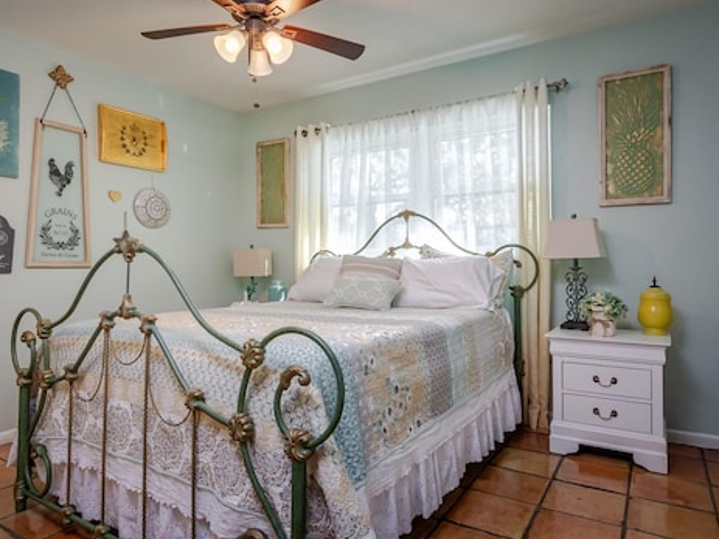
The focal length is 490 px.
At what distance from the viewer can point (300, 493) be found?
1245mm

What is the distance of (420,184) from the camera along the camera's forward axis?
357cm

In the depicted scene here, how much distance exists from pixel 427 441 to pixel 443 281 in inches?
49.1

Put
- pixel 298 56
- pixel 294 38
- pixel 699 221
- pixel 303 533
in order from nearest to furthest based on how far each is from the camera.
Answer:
pixel 303 533
pixel 294 38
pixel 699 221
pixel 298 56

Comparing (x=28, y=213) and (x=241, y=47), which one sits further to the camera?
(x=28, y=213)

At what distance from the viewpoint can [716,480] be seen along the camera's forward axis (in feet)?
7.63

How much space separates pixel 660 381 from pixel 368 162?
7.92 ft

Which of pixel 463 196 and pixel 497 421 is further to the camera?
pixel 463 196

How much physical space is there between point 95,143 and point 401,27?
2.26 meters

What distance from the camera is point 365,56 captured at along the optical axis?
3386 millimetres

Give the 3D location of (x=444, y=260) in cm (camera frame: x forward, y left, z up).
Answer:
(310, -54, 6)

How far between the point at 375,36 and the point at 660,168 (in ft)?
6.21

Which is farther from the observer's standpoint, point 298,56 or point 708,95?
point 298,56

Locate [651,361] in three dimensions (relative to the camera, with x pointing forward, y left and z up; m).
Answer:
(2.45, -1.46, -0.46)

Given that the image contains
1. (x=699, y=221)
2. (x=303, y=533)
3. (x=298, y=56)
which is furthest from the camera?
(x=298, y=56)

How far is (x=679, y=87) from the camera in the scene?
9.08 feet

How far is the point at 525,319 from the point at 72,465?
8.40 ft

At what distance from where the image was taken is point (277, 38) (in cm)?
225

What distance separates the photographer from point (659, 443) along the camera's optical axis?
7.98 ft

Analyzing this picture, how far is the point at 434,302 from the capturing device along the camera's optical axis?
9.68ft

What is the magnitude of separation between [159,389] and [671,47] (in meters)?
3.21

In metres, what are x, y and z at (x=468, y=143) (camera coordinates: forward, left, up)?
(3.38, -0.76, 0.88)

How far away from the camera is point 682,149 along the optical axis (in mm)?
2760
